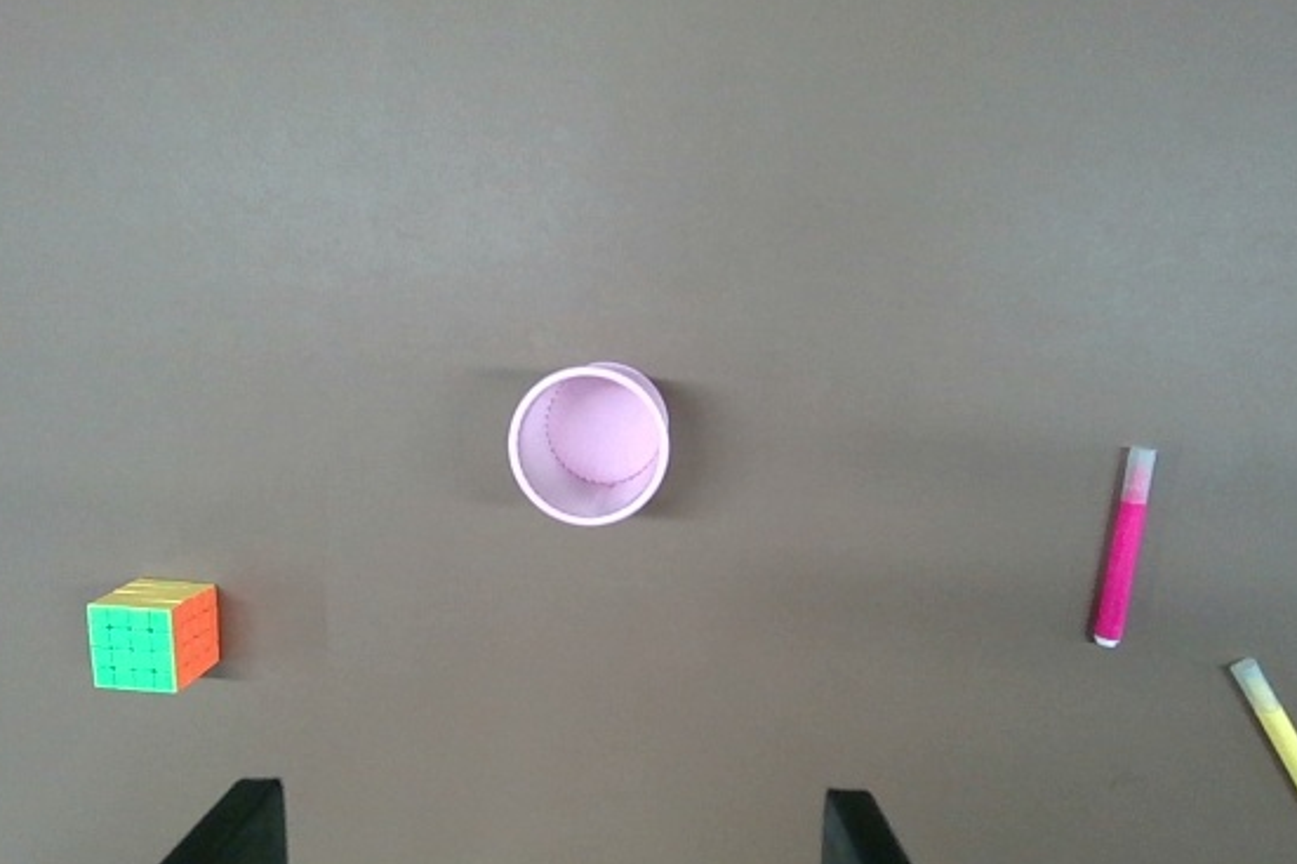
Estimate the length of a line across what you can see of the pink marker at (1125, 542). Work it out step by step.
Actual size ≈ 13.2 cm
Endpoints: (1106, 646), (1143, 447)
Size in pixels = √((1143 - 1106)² + (646 - 447)²) = 202 px
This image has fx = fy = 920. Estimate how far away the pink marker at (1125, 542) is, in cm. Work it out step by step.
Distance = focal length × actual size / size in pixels = 920 × 13.2 / 202 = 60.1 cm
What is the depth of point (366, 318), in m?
0.61
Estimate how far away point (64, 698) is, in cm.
68.8
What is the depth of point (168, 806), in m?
0.70
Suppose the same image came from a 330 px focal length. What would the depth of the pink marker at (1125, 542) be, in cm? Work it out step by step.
Distance = focal length × actual size / size in pixels = 330 × 13.2 / 202 = 21.6 cm
